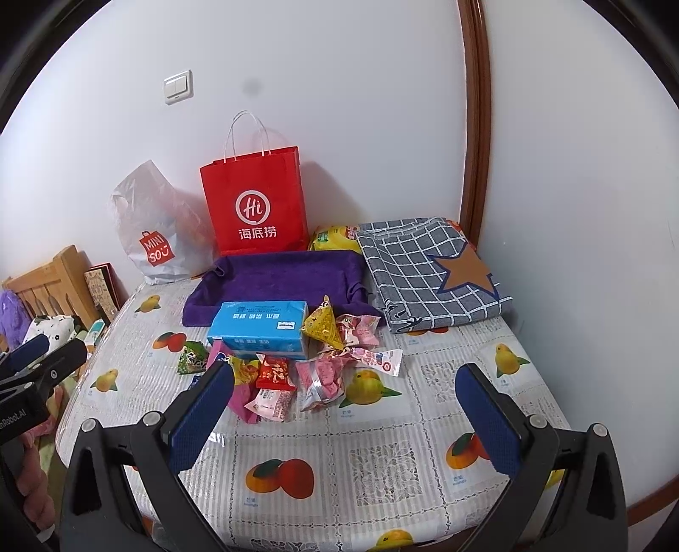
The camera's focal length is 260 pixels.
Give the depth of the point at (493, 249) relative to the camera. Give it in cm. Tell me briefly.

The range from the camera to the point at (493, 249) is 64.3 centimetres.

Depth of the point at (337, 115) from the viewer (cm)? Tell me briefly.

The point at (337, 115) has a depth from the camera of 55.4 centimetres.

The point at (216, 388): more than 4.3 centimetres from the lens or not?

yes

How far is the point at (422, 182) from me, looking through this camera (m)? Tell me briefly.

The point at (422, 182) sits 0.670 metres from the camera.

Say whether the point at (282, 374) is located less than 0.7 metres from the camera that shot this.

yes

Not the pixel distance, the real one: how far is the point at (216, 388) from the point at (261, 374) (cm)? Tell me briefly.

The distance separating the point at (216, 388) and the point at (261, 374) is roughly 27.4 centimetres.

